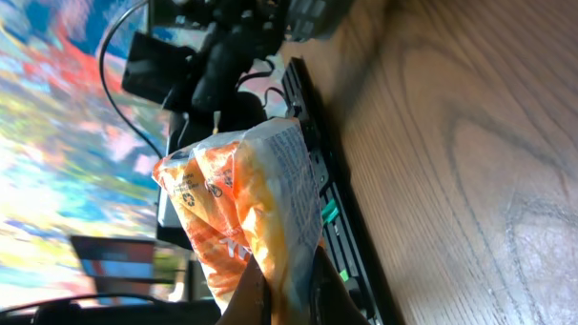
1. Who is nearer to the camera, the point at <44, 34> or the point at <216, 75>?
the point at <216, 75>
2. How far does the point at <382, 102> lie from the point of view of this shot, in cm?
37.5 cm
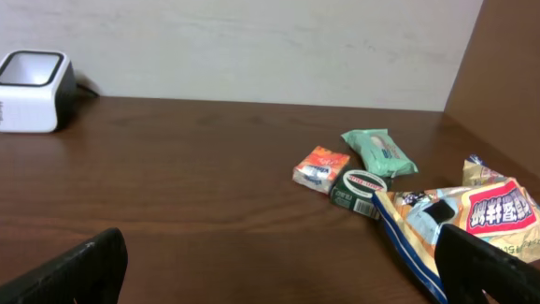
3. Who is nearer to the camera, the point at <39, 220> or the point at <195, 148>?
the point at <39, 220>
4. How far does the point at <394, 184> lie from the point of view of this shot, in cm?
43.2 cm
